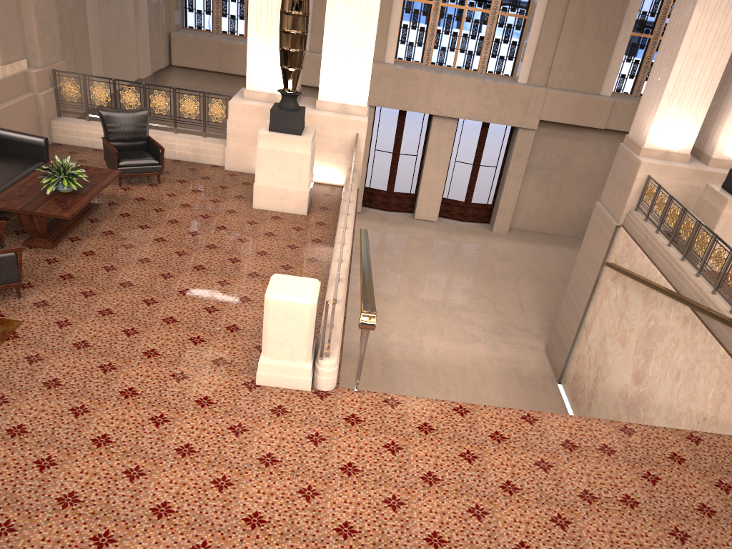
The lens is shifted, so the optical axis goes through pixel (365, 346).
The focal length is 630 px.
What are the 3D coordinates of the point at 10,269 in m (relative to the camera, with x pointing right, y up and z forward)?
(-3.06, 0.66, 5.41)

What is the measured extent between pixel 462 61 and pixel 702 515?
13596 mm

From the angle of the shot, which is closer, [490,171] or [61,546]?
[61,546]

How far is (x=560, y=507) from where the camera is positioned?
14.3ft

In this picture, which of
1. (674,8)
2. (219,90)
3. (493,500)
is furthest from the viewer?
(219,90)

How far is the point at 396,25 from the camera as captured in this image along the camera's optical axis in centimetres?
1445

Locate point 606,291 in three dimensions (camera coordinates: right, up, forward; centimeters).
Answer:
(370, 85, 970)

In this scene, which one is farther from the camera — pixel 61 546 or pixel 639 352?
pixel 639 352

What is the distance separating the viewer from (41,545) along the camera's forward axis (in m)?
3.55

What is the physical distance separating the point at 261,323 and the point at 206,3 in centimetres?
1225

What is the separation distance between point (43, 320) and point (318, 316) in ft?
7.86

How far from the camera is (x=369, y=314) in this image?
4646 millimetres

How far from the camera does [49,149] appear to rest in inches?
351

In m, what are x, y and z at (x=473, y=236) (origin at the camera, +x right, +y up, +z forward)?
(2.79, 2.87, 16.34)

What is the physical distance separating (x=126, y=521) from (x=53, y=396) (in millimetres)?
1375

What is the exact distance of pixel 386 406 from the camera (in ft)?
16.5

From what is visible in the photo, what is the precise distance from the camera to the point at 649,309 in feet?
27.2

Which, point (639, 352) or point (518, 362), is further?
point (518, 362)

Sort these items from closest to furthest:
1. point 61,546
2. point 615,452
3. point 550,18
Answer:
point 61,546 → point 615,452 → point 550,18

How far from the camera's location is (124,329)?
17.9ft

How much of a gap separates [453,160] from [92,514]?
14.3 meters

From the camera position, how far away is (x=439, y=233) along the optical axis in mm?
16208

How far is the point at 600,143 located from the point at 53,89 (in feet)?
41.4
